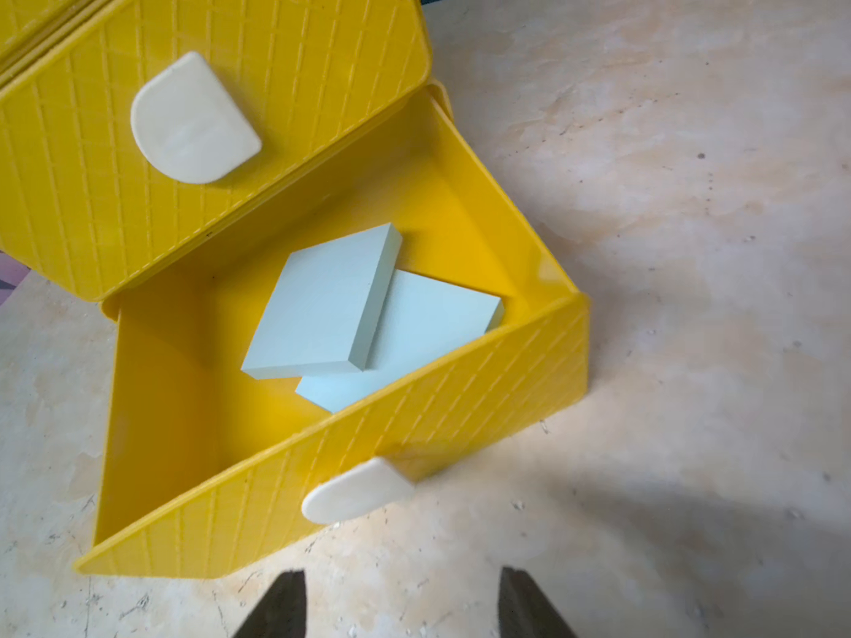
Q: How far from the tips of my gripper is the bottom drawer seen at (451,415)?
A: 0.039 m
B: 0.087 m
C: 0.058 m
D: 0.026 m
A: C
